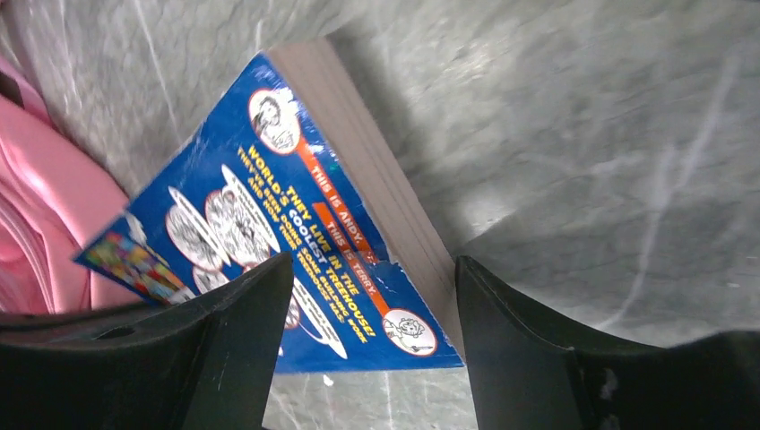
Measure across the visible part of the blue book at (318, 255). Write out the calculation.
Physical size ≈ 13.7 cm
Edges: (189, 141), (443, 366)
Size in the image = sqrt((443 - 189)^2 + (366 - 141)^2) = 339 px
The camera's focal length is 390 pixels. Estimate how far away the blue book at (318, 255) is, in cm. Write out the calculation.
Depth = focal length * physical size / size in the image = 390 * 13.7 / 339 = 15.8 cm
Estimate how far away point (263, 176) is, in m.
0.149
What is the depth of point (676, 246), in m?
0.110
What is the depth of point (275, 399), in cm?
31.0
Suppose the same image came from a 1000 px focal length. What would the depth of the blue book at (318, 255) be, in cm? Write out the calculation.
Depth = focal length * physical size / size in the image = 1000 * 13.7 / 339 = 40.4 cm
